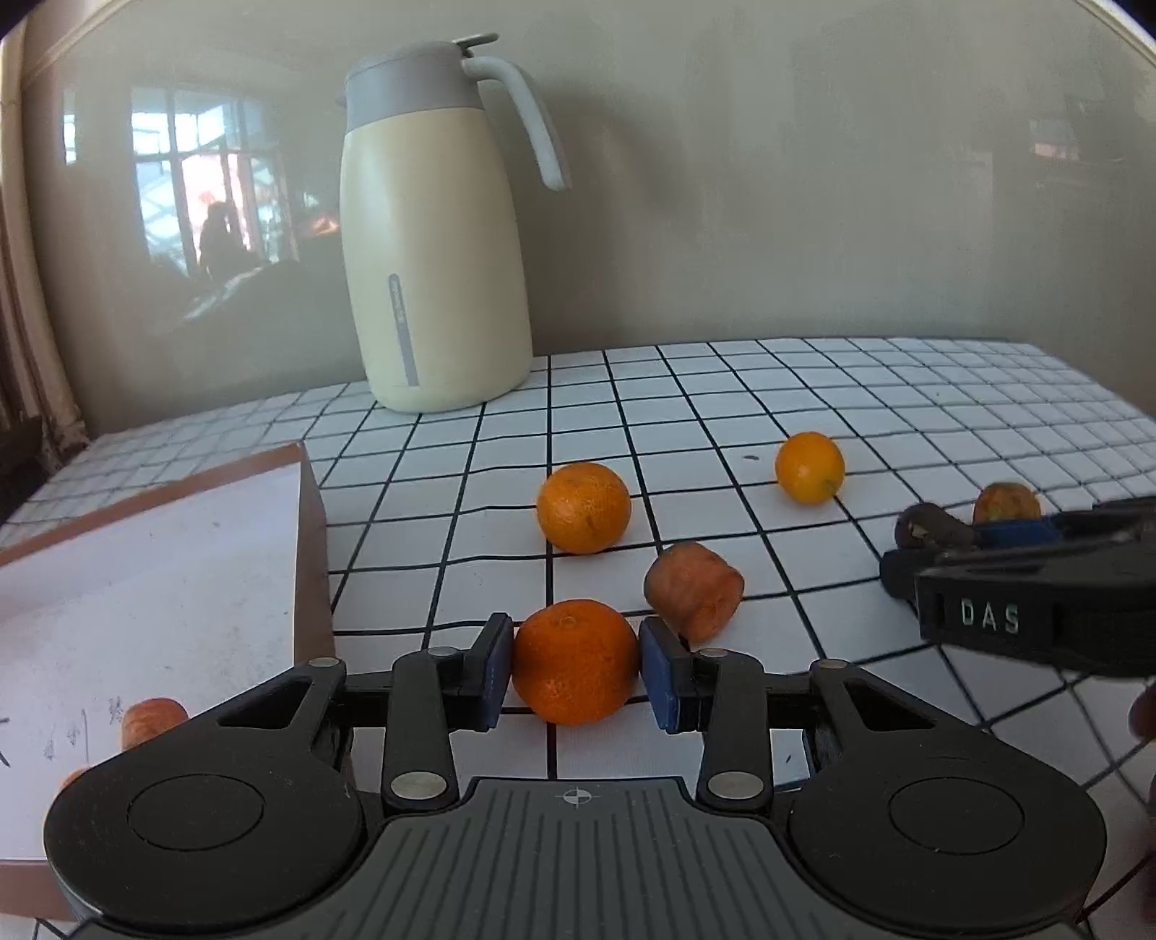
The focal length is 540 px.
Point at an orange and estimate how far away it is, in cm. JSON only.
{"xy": [576, 654], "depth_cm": 13.3}
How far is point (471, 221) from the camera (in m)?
0.324
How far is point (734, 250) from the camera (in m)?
0.456
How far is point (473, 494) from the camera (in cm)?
28.3
